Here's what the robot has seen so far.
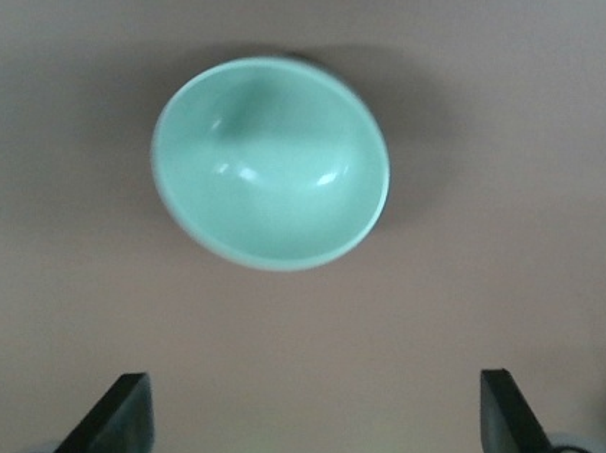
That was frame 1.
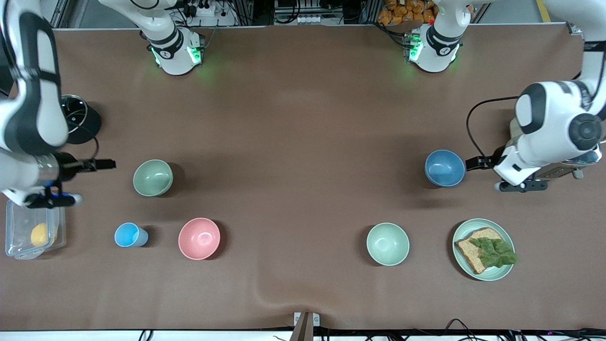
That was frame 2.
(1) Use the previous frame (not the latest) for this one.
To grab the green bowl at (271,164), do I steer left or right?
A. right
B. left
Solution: B.
